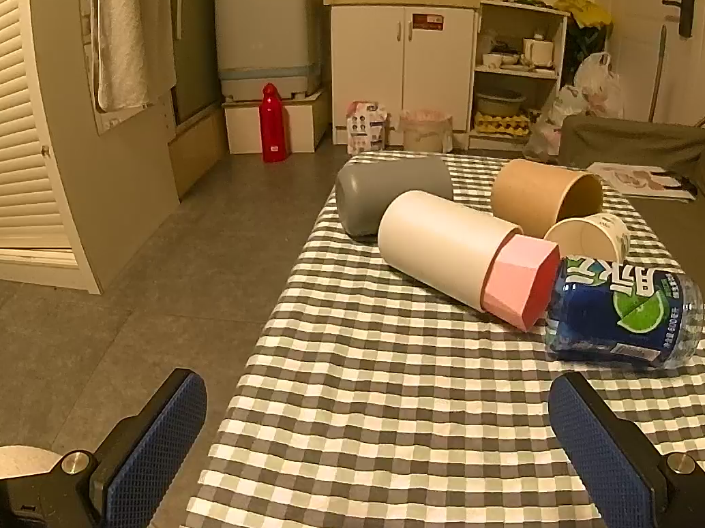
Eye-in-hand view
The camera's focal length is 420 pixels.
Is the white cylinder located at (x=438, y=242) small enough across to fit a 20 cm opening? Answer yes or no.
yes
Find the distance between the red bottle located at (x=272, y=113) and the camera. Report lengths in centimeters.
183.3 cm
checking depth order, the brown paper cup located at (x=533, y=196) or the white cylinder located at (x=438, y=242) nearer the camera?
the white cylinder
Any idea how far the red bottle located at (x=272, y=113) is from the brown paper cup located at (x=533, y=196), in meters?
1.715 m
